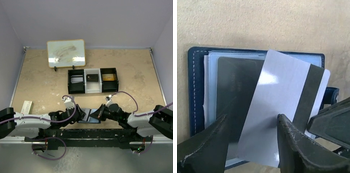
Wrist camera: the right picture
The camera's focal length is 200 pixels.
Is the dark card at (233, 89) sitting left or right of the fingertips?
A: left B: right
A

